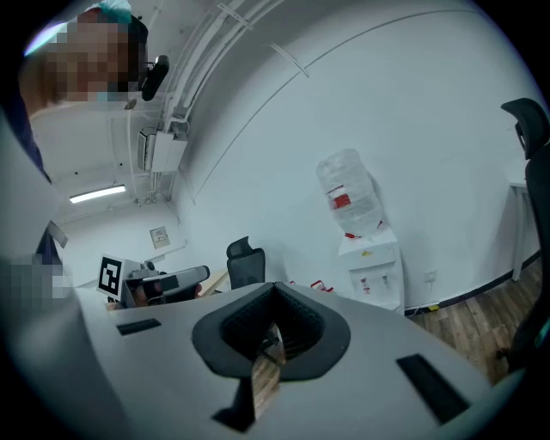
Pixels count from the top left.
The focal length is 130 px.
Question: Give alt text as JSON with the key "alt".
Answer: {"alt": "Fisheye wrist-camera view of a white-walled room with a water dispenser, office chairs and exposed ceiling pipes"}

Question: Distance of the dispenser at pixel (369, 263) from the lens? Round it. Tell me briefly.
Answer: About 20 inches.

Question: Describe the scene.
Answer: A fisheye camera looks out over a light grey gripper body with a black piece at its centre, into a room with white walls and a wood-look floor. A water dispenser with a large clear bottle stands against the wall, with dark office chairs to either side. A person with a blurred face is at the upper left, and a black-and-white square marker is visible on the left.

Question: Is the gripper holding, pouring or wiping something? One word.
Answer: Holding

